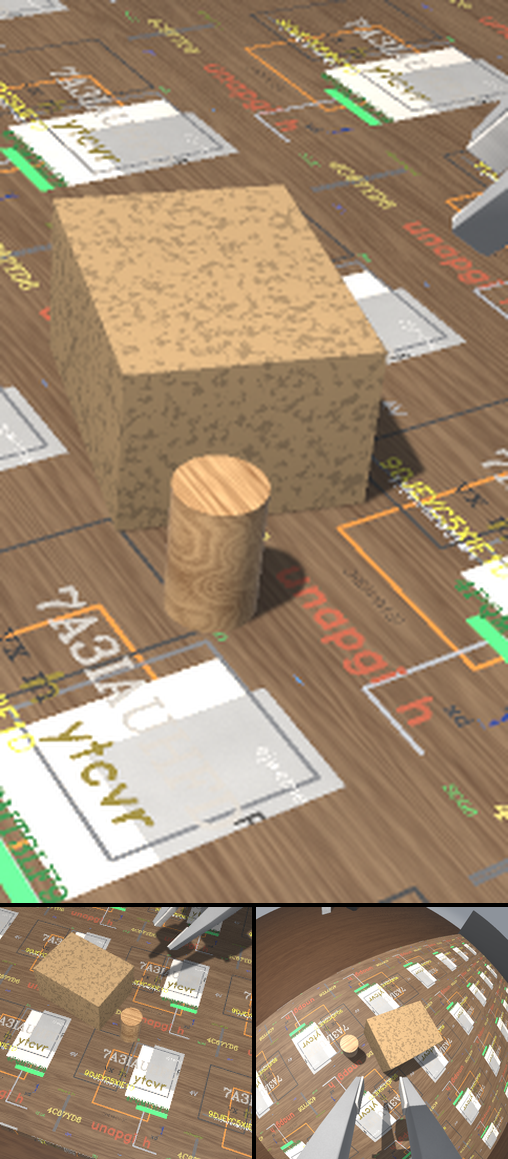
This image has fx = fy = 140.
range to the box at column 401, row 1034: 22.4 cm
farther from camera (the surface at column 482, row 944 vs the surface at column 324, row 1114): The surface at column 482, row 944
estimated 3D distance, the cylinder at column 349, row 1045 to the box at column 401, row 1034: 8.6 cm
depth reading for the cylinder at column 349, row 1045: 21.8 cm
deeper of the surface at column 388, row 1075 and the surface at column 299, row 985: The surface at column 299, row 985
